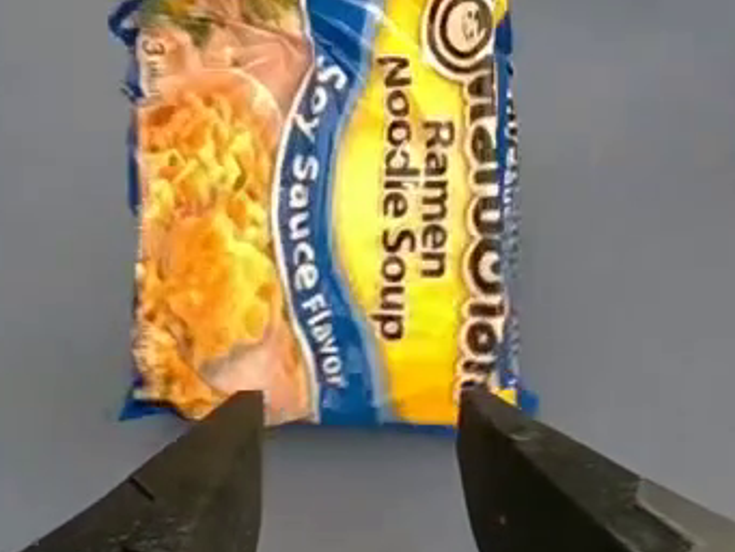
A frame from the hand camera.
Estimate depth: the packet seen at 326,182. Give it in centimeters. about 16.6 centimeters
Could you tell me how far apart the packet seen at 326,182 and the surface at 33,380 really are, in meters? about 0.125 meters
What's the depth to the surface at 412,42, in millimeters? about 164 millimeters
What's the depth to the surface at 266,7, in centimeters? about 16.7 centimeters
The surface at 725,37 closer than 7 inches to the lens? no
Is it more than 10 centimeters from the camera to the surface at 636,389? yes
